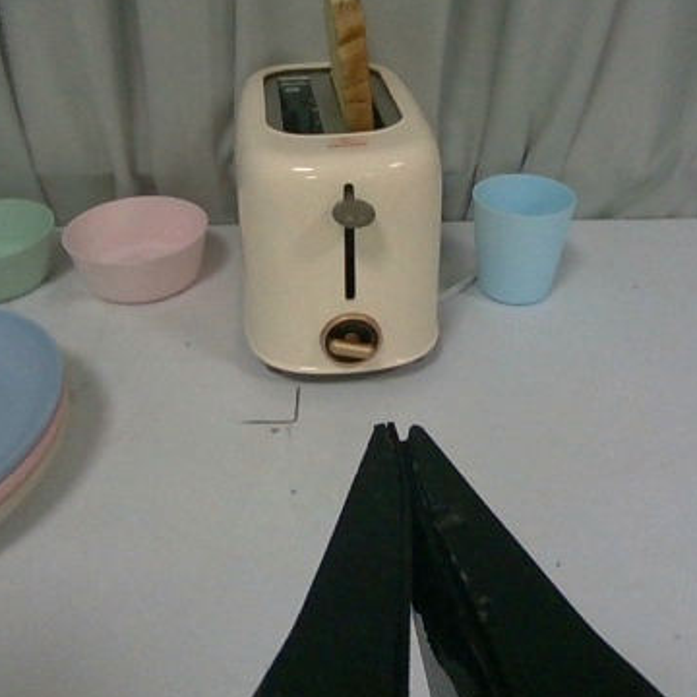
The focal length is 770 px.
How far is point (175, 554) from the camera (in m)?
0.401
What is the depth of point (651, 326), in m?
0.575
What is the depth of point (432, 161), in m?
0.468
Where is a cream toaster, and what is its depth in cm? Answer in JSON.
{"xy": [339, 208], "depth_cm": 44.2}
